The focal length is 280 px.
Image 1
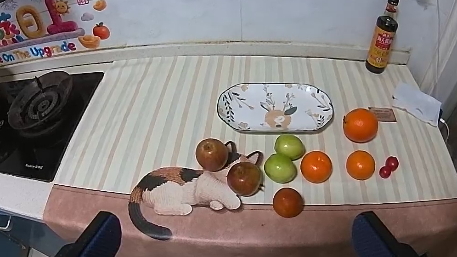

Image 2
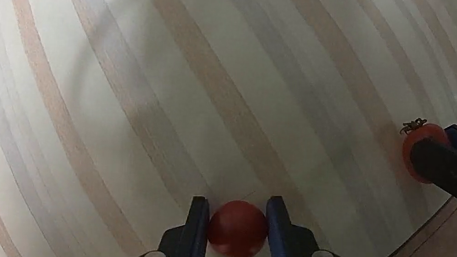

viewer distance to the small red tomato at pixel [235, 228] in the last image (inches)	4.3
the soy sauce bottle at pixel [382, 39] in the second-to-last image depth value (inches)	26.5
